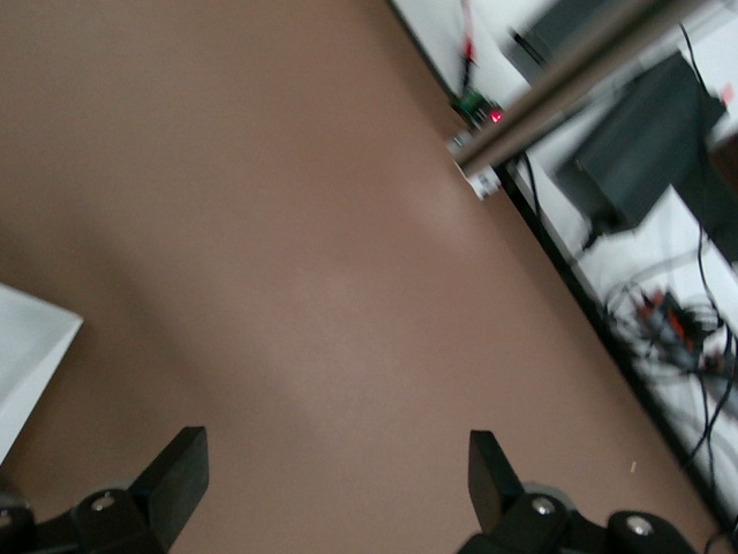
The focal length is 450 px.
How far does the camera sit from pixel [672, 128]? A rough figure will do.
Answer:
Approximately 48 cm.
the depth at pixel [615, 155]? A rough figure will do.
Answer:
Approximately 46 cm.
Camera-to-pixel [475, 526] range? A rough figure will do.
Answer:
Approximately 51 cm.
